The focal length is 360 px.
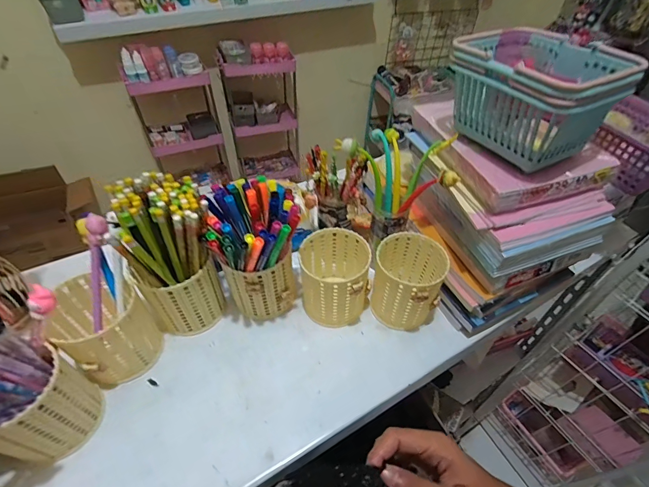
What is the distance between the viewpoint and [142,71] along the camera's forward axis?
1371 mm

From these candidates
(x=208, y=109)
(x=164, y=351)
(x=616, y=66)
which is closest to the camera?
(x=616, y=66)

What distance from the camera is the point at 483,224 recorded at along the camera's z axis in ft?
1.26

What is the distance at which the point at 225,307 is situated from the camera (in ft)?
1.60

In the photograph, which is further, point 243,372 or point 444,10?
point 444,10

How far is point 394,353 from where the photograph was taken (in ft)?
1.44

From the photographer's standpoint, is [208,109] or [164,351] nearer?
[164,351]

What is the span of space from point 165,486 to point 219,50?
1545 mm

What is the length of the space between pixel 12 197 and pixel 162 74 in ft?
2.57

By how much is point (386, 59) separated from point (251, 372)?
1.83 meters

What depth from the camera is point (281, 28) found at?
1.63 metres

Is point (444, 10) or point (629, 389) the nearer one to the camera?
point (629, 389)

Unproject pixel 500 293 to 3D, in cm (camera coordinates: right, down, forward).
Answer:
(21.6, 6.2, 42.1)

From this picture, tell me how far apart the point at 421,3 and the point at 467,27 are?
341mm

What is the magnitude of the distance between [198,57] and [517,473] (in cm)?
200.7

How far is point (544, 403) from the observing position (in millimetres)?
1058

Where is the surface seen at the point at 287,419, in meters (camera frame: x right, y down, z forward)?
(-0.039, 0.193, 0.393)

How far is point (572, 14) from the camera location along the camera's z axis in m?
1.35

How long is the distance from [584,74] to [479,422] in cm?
140.0

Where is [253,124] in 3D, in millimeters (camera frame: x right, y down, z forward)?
(-308, -526, 1679)

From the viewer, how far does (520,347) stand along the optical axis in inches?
37.30

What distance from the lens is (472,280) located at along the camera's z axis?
1.431 feet

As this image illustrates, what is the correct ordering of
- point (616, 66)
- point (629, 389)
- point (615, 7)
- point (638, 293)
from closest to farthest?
1. point (616, 66)
2. point (638, 293)
3. point (629, 389)
4. point (615, 7)
